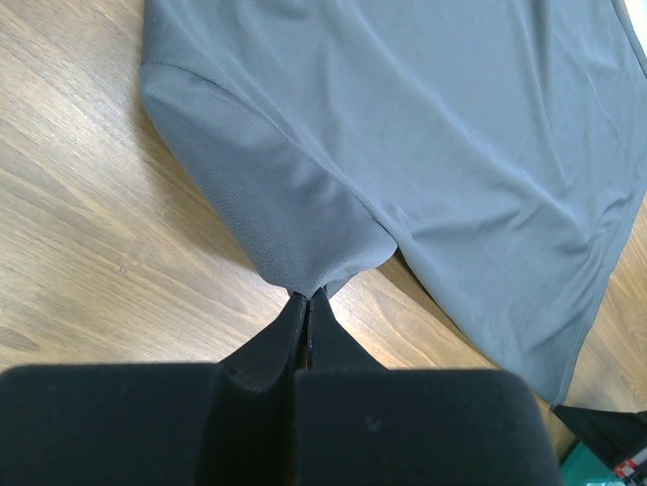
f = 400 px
* **point x=33, y=77 range from camera:** 192 millimetres.
* **deeper object, point x=537, y=128 vs point x=59, y=268:** Point x=537, y=128.
* **point x=527, y=88 camera range:** 373 millimetres.
* **farther-by point x=447, y=340 vs point x=232, y=116:** 134 millimetres.
* **depth at point x=99, y=254:** 216 millimetres.
